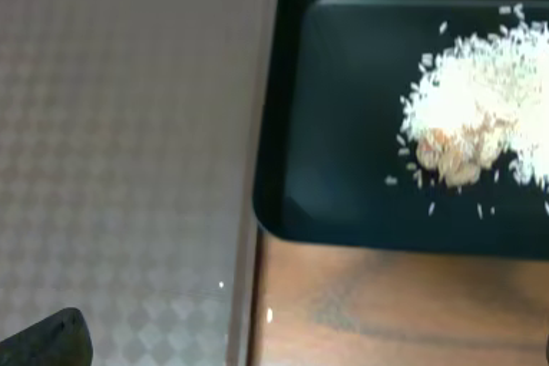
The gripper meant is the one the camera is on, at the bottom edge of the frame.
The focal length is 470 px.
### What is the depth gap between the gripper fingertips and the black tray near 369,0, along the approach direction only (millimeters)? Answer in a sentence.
Along the tool axis, the black tray near 369,0 sits beyond the tool tip by 269 millimeters.

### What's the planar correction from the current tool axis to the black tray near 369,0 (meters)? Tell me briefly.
It's 0.039 meters right and 0.049 meters up.

